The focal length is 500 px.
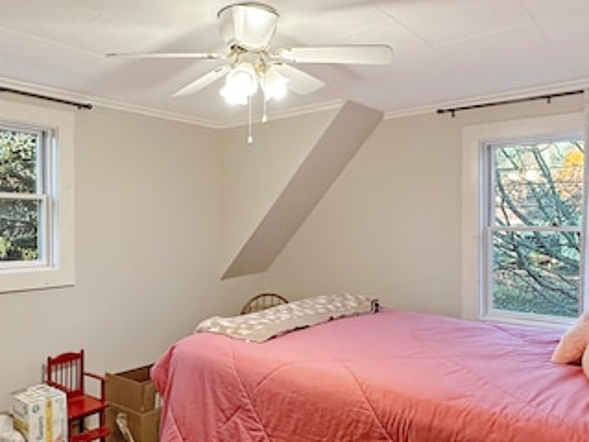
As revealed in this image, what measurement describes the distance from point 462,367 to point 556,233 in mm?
1763

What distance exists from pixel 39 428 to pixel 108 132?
1.92 metres

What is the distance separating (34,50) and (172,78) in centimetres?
76

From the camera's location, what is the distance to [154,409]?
3019 mm

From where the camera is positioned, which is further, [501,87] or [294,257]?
[294,257]

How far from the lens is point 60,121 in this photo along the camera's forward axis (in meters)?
3.04

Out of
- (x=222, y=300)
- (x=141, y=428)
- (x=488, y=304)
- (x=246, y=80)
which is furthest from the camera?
(x=222, y=300)

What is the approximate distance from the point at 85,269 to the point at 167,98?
125cm

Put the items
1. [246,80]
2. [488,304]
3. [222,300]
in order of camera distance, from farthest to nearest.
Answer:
[222,300], [488,304], [246,80]

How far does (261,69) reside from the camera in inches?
85.3

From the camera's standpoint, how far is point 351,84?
10.3 ft

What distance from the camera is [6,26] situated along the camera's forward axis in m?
2.09

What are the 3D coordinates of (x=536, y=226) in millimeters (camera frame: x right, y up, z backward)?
(1528, -59, -3476)

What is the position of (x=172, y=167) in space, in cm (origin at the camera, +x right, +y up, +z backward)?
(-95, 40, -380)

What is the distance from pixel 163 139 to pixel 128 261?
0.95 metres

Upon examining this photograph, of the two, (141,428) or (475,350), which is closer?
(475,350)

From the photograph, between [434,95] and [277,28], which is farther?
[434,95]

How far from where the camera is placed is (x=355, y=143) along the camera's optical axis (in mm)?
3977

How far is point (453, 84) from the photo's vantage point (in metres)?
3.18

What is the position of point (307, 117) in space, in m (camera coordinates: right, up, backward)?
(0.06, 0.71, -3.67)

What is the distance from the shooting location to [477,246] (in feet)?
11.7

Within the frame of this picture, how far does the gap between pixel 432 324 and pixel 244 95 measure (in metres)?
1.75

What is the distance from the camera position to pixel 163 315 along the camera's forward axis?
12.2 ft
